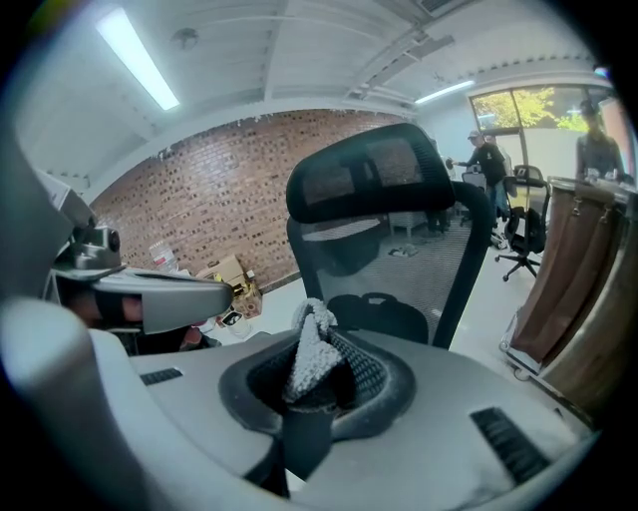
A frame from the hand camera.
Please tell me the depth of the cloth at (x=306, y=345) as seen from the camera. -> Depth: 8.8 cm.
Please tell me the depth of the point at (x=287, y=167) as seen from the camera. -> Depth: 185.8 cm.
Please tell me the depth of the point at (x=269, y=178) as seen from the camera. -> Depth: 180.5 cm.
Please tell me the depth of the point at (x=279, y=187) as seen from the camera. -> Depth: 188.2 cm.
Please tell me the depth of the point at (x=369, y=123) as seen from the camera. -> Depth: 212.5 cm.
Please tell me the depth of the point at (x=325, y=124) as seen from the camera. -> Depth: 188.7 cm.
